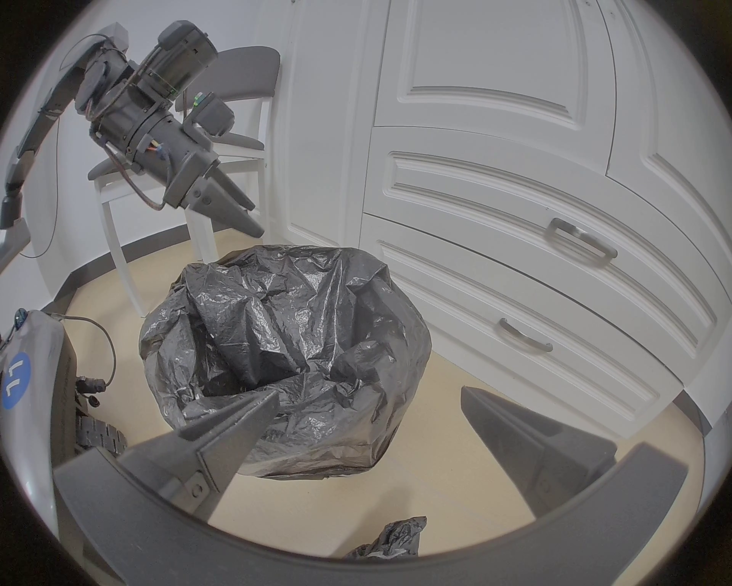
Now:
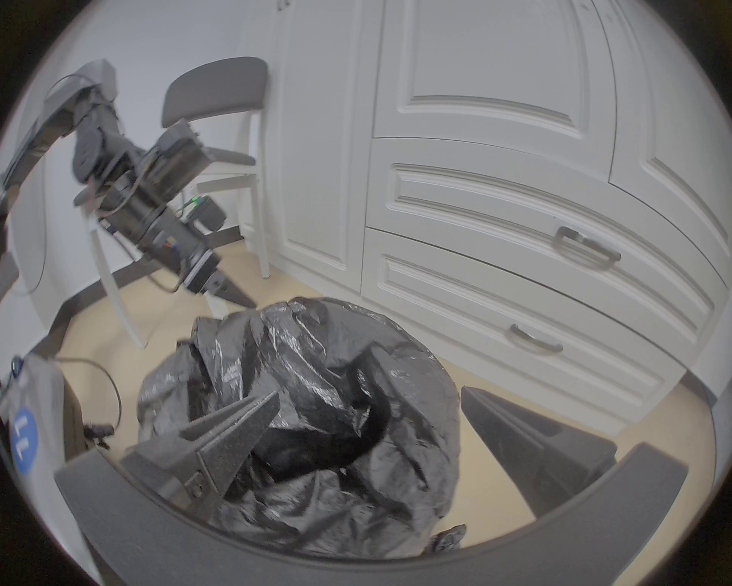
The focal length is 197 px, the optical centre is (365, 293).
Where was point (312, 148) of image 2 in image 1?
[317, 136]
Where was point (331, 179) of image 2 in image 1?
[334, 165]
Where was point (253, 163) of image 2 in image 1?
[262, 148]
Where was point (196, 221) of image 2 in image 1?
moved
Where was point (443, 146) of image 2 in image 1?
[440, 135]
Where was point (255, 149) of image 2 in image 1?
[264, 135]
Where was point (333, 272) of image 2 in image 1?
hidden
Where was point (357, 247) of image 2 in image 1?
[354, 233]
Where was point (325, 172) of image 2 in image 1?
[328, 159]
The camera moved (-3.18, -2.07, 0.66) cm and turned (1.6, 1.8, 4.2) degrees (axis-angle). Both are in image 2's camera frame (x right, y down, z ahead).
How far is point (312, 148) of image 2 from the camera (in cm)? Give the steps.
Match in image 1: (317, 136)
Lens distortion: too large to triangulate
Estimated depth: about 41.6 cm
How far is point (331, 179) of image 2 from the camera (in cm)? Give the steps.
Match in image 1: (334, 165)
Lens distortion: too large to triangulate
Estimated depth: about 42.2 cm
